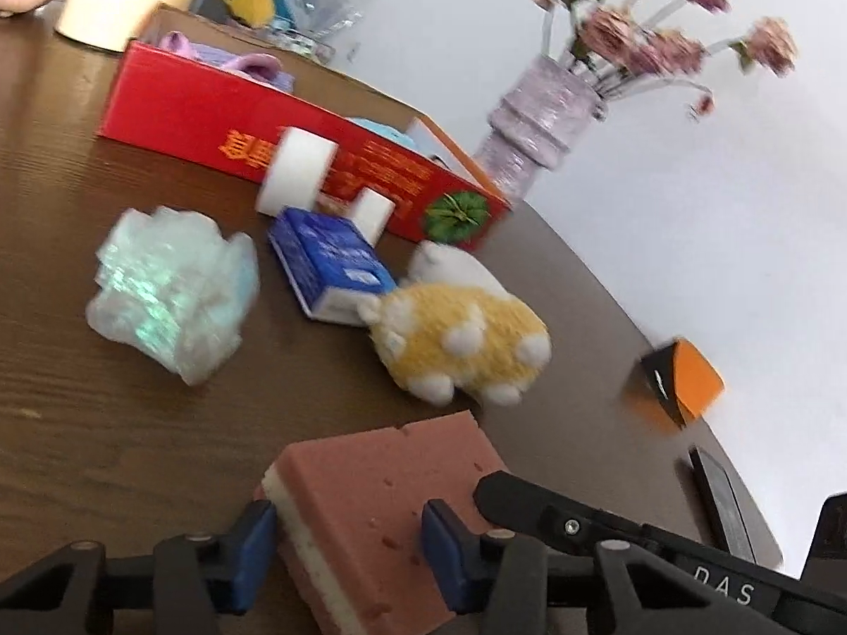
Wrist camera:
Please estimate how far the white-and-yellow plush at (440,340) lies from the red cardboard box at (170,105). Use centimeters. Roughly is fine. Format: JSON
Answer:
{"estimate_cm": 23}
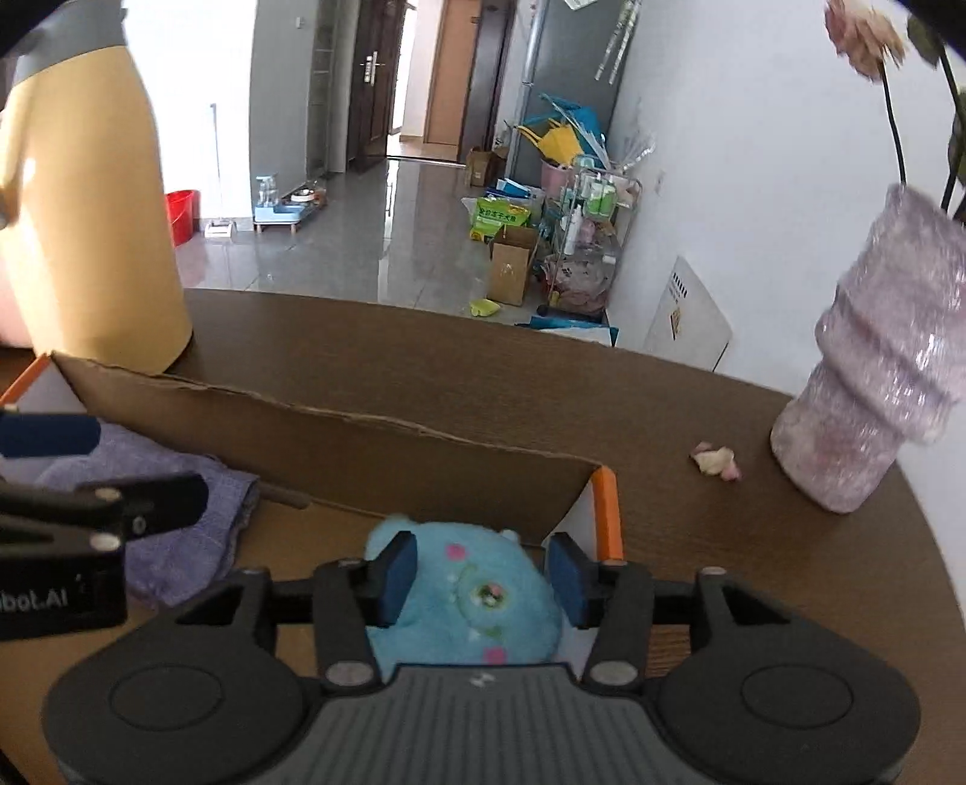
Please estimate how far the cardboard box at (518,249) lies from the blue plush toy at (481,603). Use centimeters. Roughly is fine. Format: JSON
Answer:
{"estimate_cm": 181}
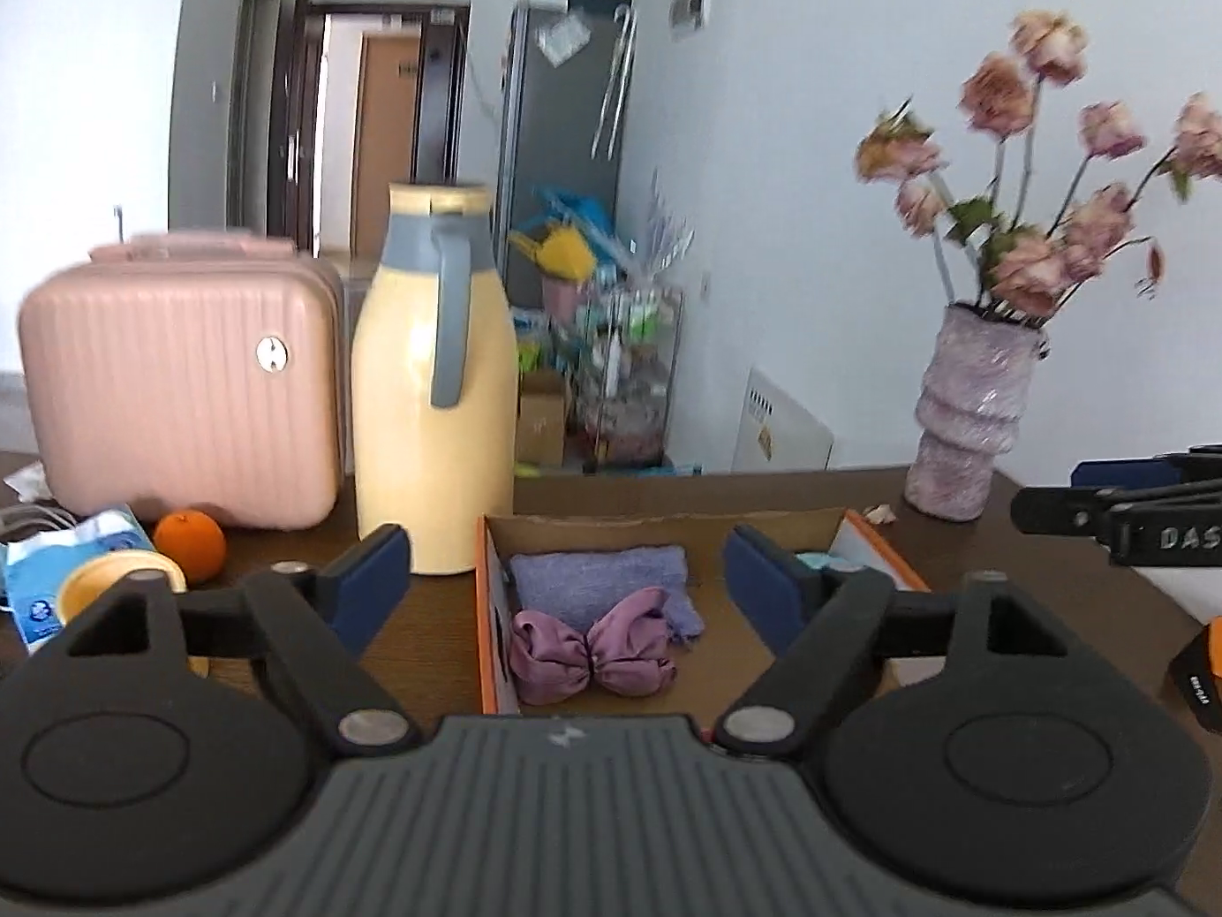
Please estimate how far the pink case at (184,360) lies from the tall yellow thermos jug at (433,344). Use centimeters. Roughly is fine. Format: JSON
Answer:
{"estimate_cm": 22}
